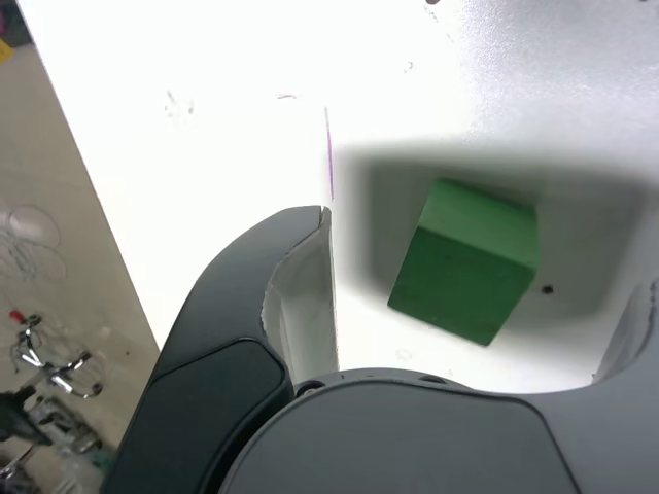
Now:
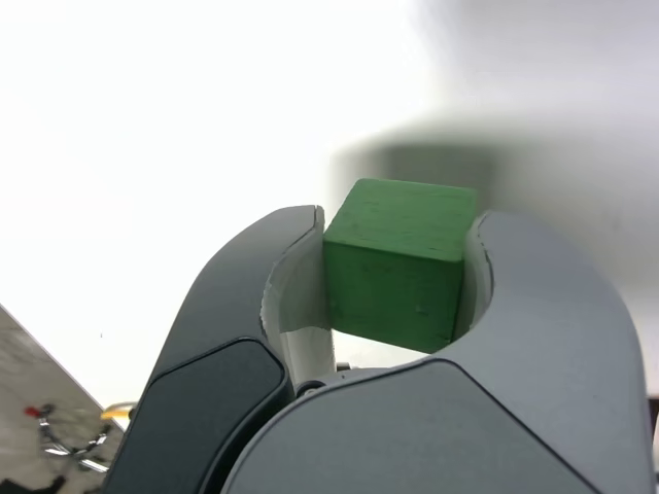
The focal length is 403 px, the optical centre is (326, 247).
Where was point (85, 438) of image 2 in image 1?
[61, 357]
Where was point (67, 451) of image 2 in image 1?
[40, 363]
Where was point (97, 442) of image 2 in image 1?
[74, 366]
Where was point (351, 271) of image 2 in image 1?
moved
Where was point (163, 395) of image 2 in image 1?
on the gripper
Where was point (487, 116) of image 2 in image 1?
out of view
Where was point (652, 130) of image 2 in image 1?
out of view
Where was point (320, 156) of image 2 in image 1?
out of view
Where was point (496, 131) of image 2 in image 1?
out of view
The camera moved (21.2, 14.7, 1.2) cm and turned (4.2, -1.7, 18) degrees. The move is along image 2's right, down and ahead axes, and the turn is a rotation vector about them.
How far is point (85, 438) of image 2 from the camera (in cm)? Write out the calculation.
Match in image 1: (61, 357)
Lens distortion: small
Corrected for the turn = (61, 357) rotated by (-4.2, 1.7, -18) degrees = (122, 463)
Shift in x = 122 - 85 = 37 px
Pixels from centre = 122 - 326 = -204 px
Depth = (focal length × move right - pixels from centre × move ahead) / shift = (403 × 21.2 - (-204) × 1.2) / 37 = (8543.6 - (-244.8)) / 37 = 8788.4 / 37 = 237.5 cm
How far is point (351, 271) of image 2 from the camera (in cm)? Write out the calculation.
Match in image 1: it moved, so can't triangulate
Depth ≈ 11.2 cm
